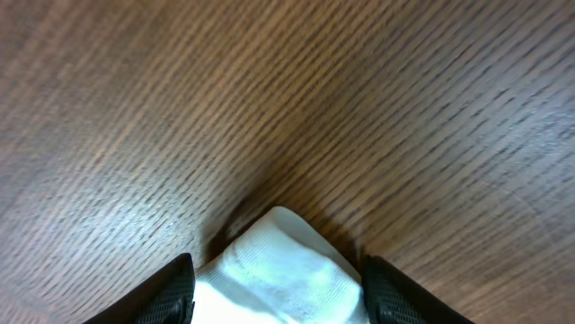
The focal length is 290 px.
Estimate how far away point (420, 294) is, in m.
0.066
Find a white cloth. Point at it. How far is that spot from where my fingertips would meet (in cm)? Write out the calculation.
Where the fingertips would meet: at (284, 268), depth ≈ 9.5 cm
White cloth: at (280, 279), depth ≈ 9.3 cm
Ahead = object depth - fingertip depth = 9.3 - 9.5 = -0.2 cm
Right of the fingertips ≈ -0.1 cm
Down from the fingertips ≈ 0.3 cm
Distance = sqrt(ahead^2 + right^2 + down^2) = sqrt((-0.2)^2 + (-0.1)^2 + 0.3^2) = 0.4 cm
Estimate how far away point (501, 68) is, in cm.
8.0
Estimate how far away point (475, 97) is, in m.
0.083
